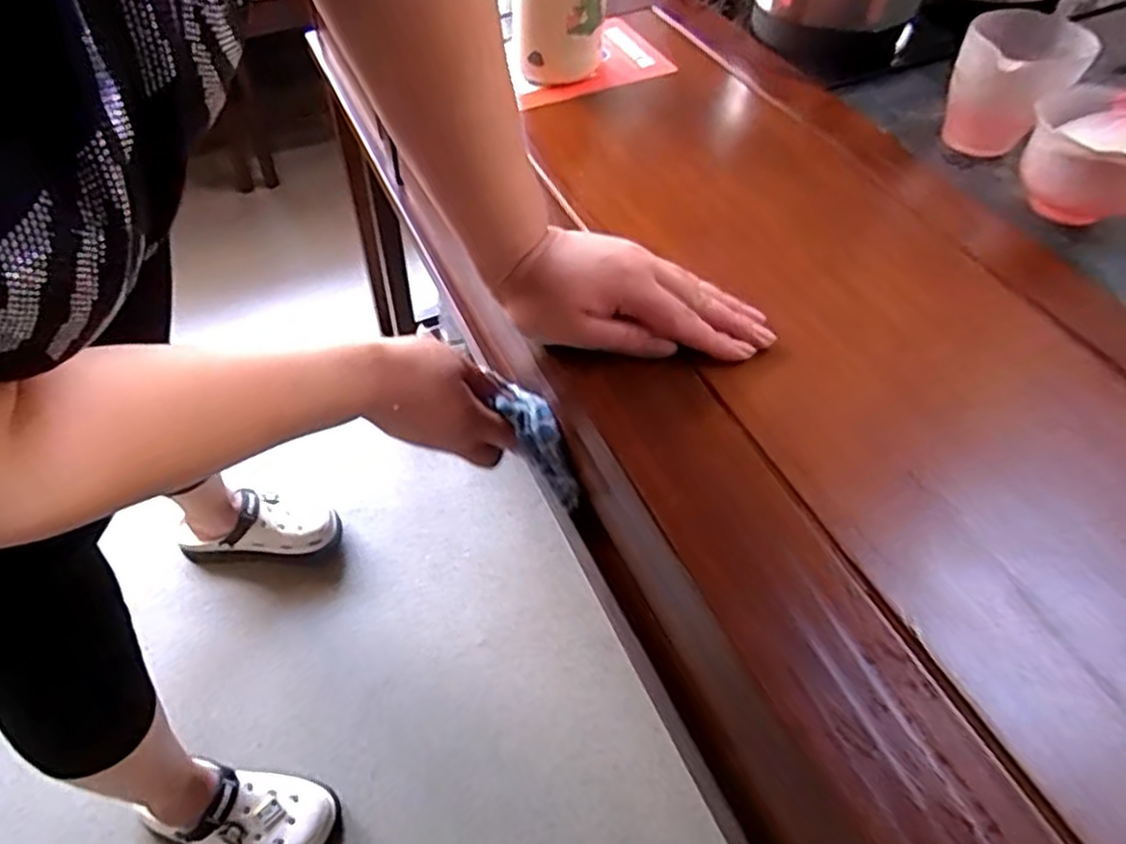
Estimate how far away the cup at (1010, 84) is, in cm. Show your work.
Endpoints: (1064, 16), (944, 145)
True span ≈ 13.0 cm
Span in the image = √((1064 − 944)² + (145 − 16)²) = 176 px
Focal length ≈ 730 px
Depth = focal length × true span / span in the image = 730 × 13.0 / 176 = 53.9 cm
